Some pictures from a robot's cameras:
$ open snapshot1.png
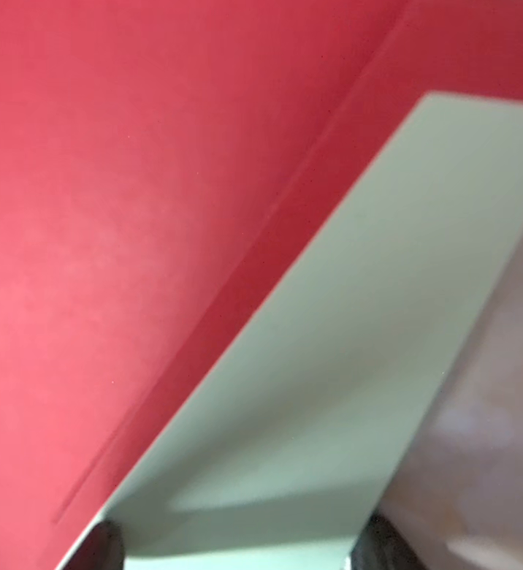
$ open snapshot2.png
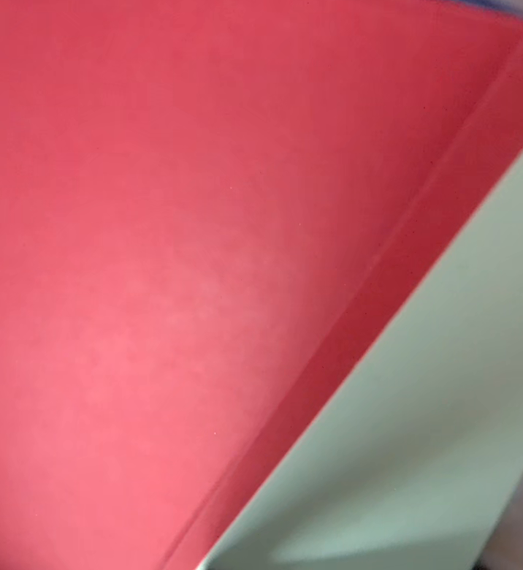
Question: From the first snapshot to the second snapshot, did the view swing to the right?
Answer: no

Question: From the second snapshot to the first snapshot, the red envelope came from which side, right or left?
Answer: right

